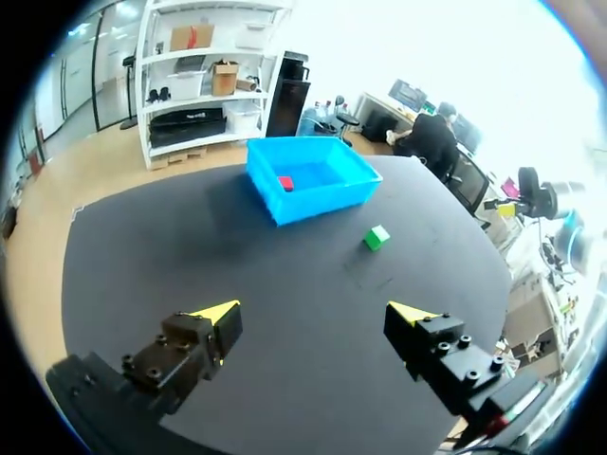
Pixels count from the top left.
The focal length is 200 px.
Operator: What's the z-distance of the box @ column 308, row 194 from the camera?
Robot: 11 inches
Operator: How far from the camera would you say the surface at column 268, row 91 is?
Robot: 54 inches
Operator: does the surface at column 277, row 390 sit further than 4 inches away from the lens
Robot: yes
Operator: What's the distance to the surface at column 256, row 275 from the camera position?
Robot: 10 inches
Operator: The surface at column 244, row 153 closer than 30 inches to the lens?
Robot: no
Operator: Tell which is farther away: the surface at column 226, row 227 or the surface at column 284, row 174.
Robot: the surface at column 284, row 174
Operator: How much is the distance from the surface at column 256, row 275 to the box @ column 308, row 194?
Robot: 5 inches
